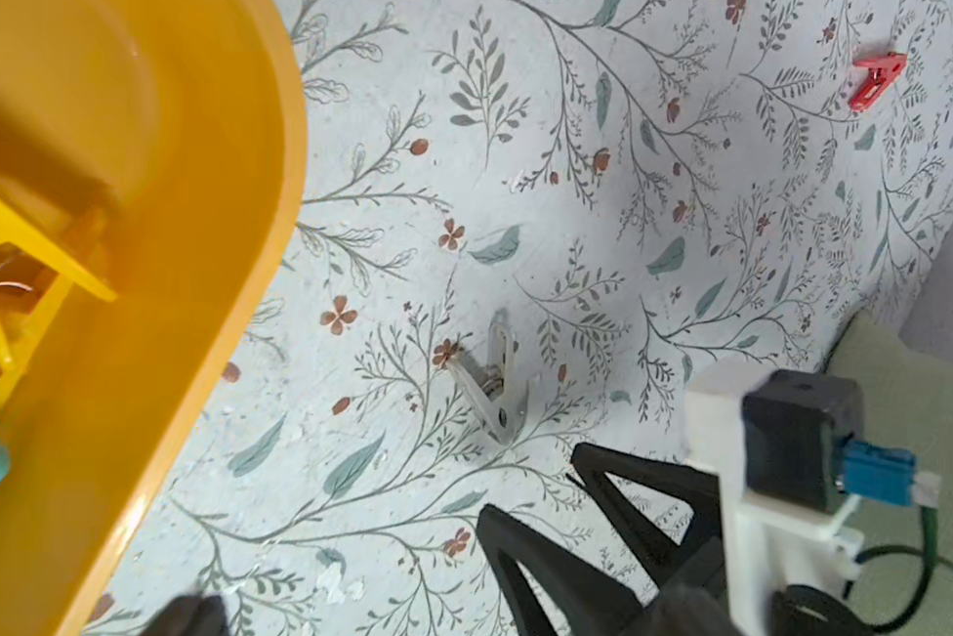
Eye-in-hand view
Input: Measured only along the gripper's pointing direction, how far away from the fingertips is the grey clothespin @ 491,387? (Unit: cm)
Output: 19 cm
Input: Based on this wrist cam shot, is the grey clothespin @ 491,387 left of where the TCP is now?
Output: no
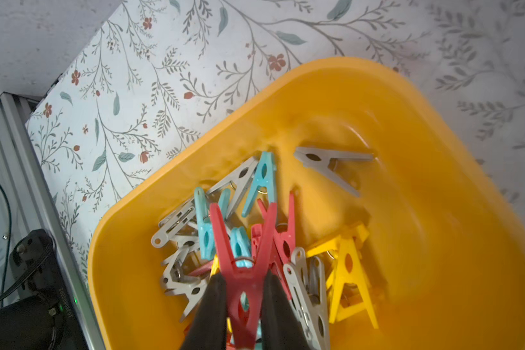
Input: Measured only along the gripper's pointing direction, how far away from the fingertips is the box @ 438,210? (Unit: cm)
Output: 5 cm
Input: Based on this wrist cam shot, is the box @ 438,210 left of where the TCP is now?
Output: no
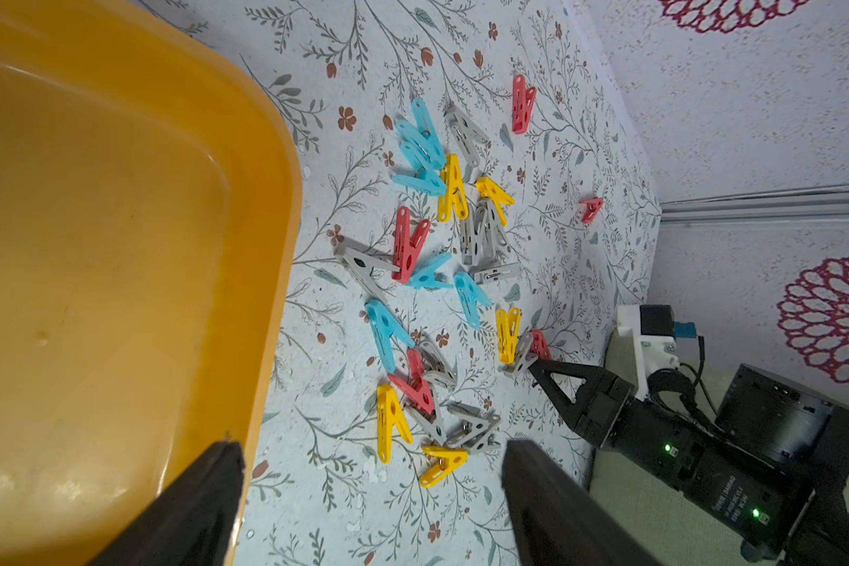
Input: Measured only along the gripper's pointing direction, how far away from the fingertips is the yellow-orange storage box @ 61,218? (Unit: cm)
Output: 9 cm
Input: Based on this wrist cam shot, is the yellow-orange storage box @ 61,218 left of where the TCP is now?
Output: yes
